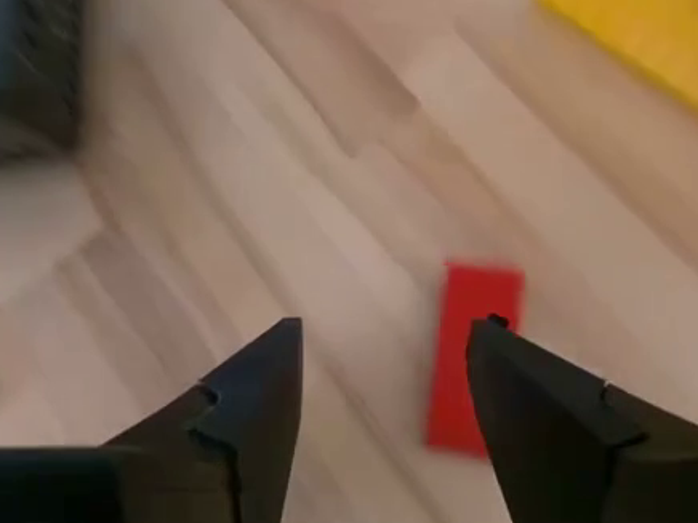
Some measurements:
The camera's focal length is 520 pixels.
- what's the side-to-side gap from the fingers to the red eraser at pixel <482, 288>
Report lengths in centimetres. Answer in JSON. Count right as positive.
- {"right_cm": 2.6}
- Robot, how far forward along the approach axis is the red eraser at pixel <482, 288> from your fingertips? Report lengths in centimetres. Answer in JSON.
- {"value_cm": 2.8}
